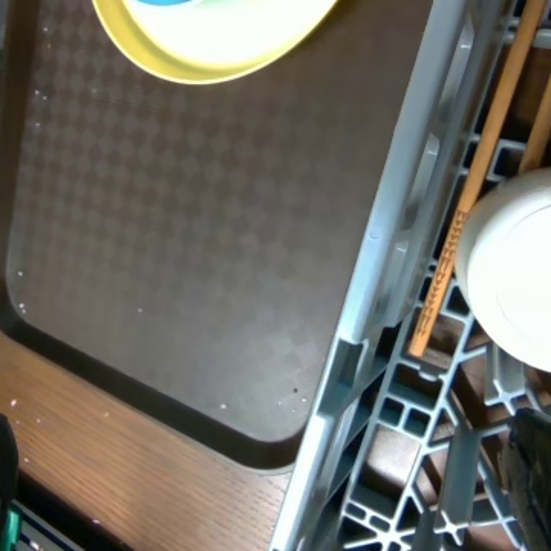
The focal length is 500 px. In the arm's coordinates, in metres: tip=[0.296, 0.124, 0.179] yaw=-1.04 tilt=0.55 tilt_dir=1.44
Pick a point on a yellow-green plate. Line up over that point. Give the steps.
Yellow-green plate: at (202, 40)
Spot straight below the gripper: (376, 336)
Error right in the picture ≈ -0.118 m
Error up in the picture ≈ 0.150 m
Picture right, in the arm's axes = (cos(yaw), sin(yaw)) = (cos(-1.04), sin(-1.04)) = (0.506, -0.862)
Picture up, in the arm's axes = (-sin(yaw), cos(yaw)) = (0.862, 0.506)
Move = error right × picture right + error up × picture up = -0.118 × (0.506, -0.862) + 0.150 × (0.862, 0.506) = (0.070, 0.178) m
New position = tip + move = (0.296, 0.124) + (0.070, 0.178) = (0.366, 0.302) m
Distance to move = √(0.070² + 0.178²) = 0.191 m
Lined up already (within 0.02 m)? 0.191 ≥ 0.02, so no
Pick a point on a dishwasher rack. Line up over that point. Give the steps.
Dishwasher rack: at (342, 513)
Spot straight below the gripper: (376, 336)
Error right in the picture ≈ -0.028 m
Error up in the picture ≈ -0.117 m
Picture right, in the arm's axes = (cos(yaw), sin(yaw)) = (cos(-1.04), sin(-1.04)) = (0.506, -0.862)
Picture up, in the arm's axes = (-sin(yaw), cos(yaw)) = (0.862, 0.506)
Move = error right × picture right + error up × picture up = -0.028 × (0.506, -0.862) + (-0.117) × (0.862, 0.506) = (-0.115, -0.035) m
New position = tip + move = (0.296, 0.124) + (-0.115, -0.035) = (0.181, 0.089) m
Distance to move = √((-0.115)² + (-0.035)²) = 0.120 m
Lined up already (within 0.02 m)? 0.120 ≥ 0.02, so no
